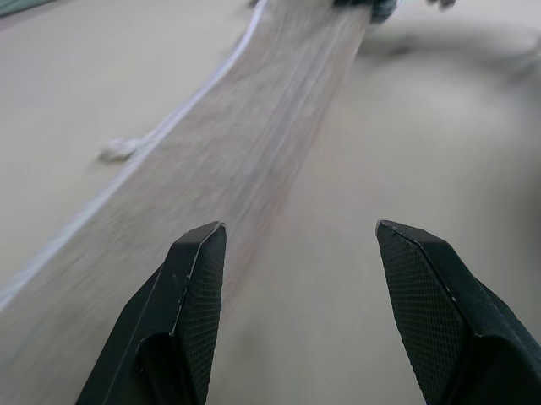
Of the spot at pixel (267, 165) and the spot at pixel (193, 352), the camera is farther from the spot at pixel (267, 165).
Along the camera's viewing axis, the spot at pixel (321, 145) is 8 in out.
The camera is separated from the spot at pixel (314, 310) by 6 in.
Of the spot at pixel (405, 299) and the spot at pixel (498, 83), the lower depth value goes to the spot at pixel (405, 299).
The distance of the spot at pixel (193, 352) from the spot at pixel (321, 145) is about 7 in.
